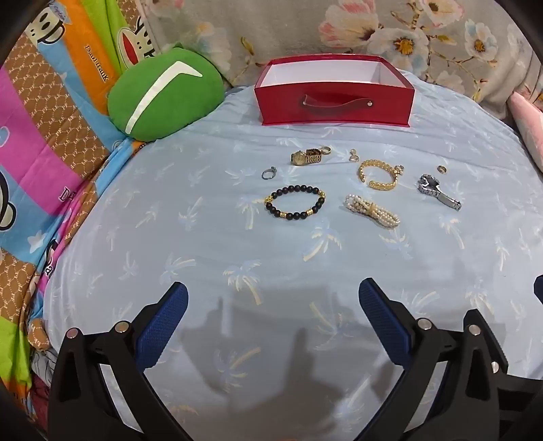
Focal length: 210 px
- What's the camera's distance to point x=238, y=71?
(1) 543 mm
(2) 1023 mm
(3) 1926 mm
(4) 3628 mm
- (1)
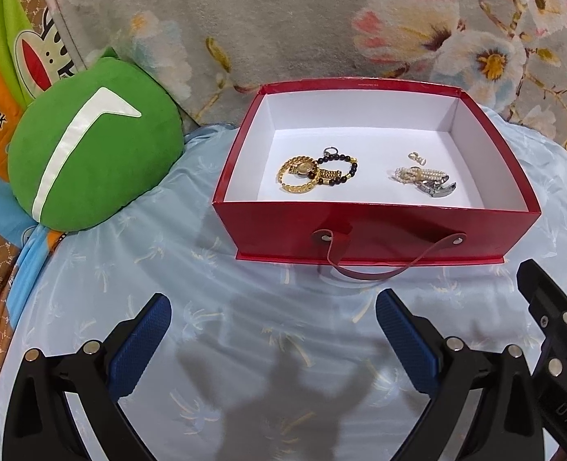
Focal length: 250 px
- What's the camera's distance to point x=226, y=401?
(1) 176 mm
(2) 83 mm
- (1)
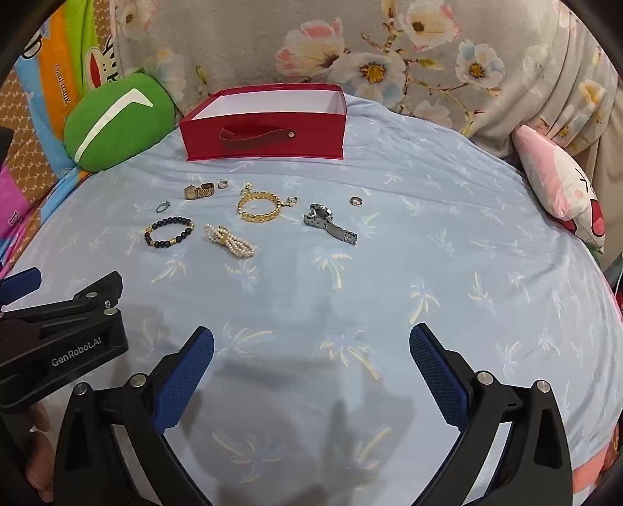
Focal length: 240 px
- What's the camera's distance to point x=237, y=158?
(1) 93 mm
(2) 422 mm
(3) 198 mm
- (2)
